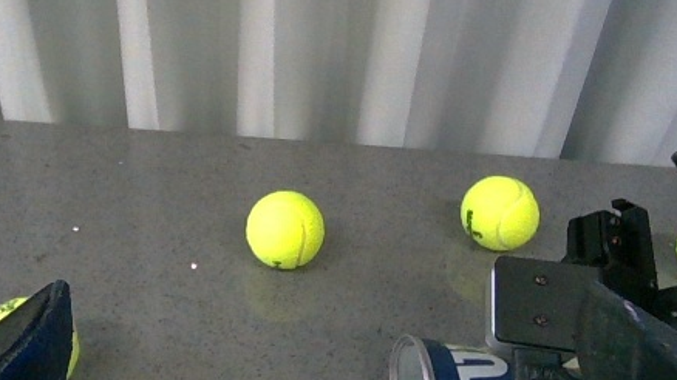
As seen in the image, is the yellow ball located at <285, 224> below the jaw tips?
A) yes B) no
B) no
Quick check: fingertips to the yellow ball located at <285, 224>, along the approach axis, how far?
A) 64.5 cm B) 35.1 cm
B) 35.1 cm
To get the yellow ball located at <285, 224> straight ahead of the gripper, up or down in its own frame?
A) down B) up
A) down
